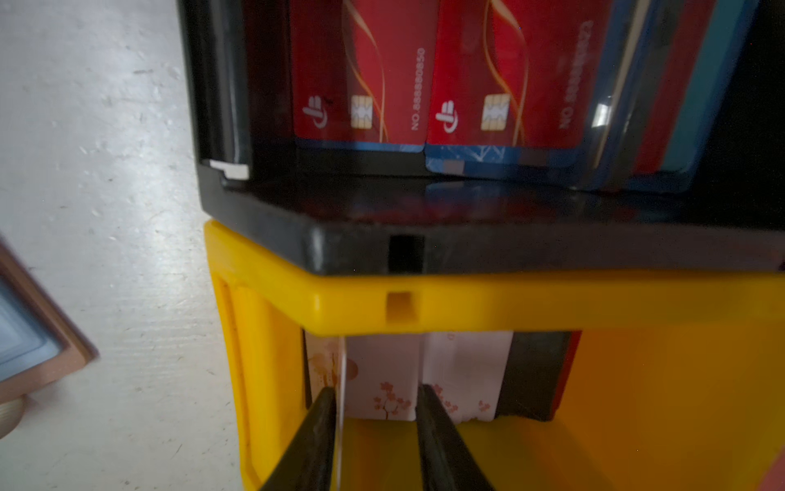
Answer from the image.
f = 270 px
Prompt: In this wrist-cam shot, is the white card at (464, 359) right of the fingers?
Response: yes

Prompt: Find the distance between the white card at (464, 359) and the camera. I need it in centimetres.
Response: approx. 13.7cm

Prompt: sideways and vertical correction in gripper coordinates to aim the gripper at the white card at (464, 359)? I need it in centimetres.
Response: 4.1cm to the right / 2.0cm down

